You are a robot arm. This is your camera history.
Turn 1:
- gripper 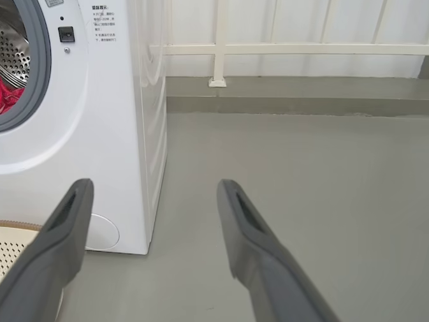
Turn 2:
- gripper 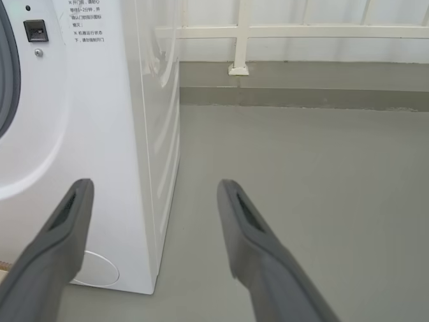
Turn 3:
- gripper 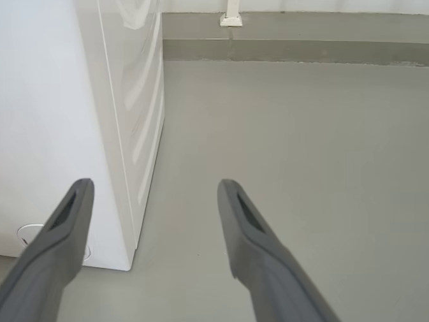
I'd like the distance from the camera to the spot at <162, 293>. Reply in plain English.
Close to 49.2 cm.
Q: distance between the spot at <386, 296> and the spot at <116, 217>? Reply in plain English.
They're about 43.1 cm apart.
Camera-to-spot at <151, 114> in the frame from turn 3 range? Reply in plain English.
Around 59.3 cm.
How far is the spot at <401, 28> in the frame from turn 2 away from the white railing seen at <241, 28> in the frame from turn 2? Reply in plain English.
53.3 cm
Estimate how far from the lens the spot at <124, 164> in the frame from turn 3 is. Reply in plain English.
I'd say 37.7 cm.
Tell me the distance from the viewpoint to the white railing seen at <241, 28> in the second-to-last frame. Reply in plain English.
It's roughly 120.4 cm from the lens.
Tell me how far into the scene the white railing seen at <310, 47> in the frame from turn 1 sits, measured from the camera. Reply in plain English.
Close to 138.5 cm.
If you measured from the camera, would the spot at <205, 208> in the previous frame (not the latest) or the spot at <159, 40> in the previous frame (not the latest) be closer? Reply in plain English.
The spot at <159, 40> in the previous frame (not the latest), by the look of it.
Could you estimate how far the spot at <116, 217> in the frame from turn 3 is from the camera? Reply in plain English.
Roughly 38.6 cm.
